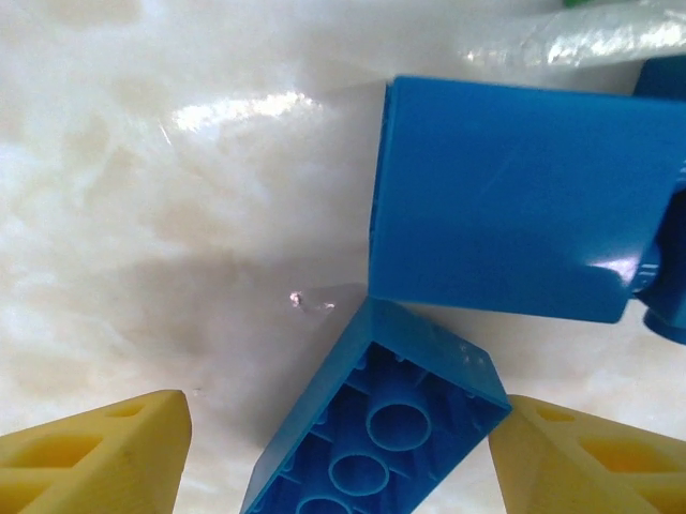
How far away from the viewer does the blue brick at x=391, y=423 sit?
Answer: 8.4 cm
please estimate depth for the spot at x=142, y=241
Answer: 9.8 cm
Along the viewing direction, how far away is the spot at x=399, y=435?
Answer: 8.2 cm
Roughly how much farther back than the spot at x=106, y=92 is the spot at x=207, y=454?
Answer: 3.7 cm
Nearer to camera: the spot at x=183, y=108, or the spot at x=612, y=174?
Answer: the spot at x=612, y=174
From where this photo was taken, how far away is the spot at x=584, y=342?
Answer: 9.9 cm
